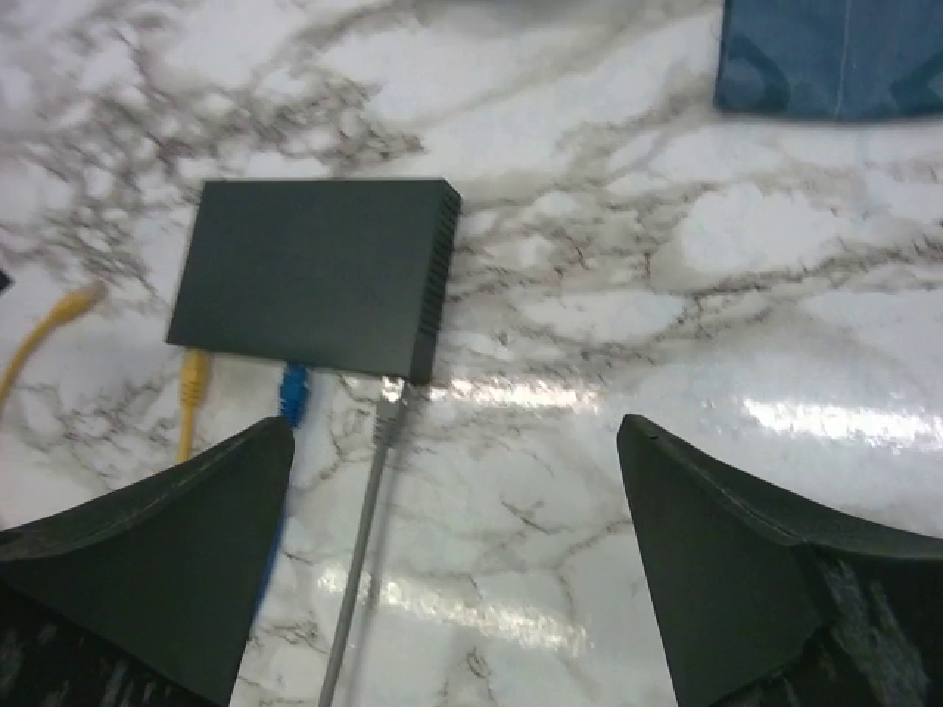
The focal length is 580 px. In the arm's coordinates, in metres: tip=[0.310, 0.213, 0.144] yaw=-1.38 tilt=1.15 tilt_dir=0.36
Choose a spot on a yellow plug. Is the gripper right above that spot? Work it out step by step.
Yellow plug: pixel (195, 368)
Going straight down, the gripper lands at: (561, 462)
Error right in the image ~ -0.206 m
Error up in the image ~ 0.059 m
Image right, in the arm's axes = (cos(yaw), sin(yaw)) = (cos(-1.38), sin(-1.38)) = (0.190, -0.982)
Image up, in the arm's axes = (-sin(yaw), cos(yaw)) = (0.982, 0.190)
Move = error right * image right + error up * image up = -0.206 * (0.190, -0.982) + 0.059 * (0.982, 0.190) = (0.019, 0.214) m
Goal = tip + move = (0.310, 0.213) + (0.019, 0.214) = (0.329, 0.427) m
Distance to move = sqrt(0.019**2 + 0.214**2) = 0.215 m
Lined up (within 0.02 m)? 0.215 >= 0.02, so no
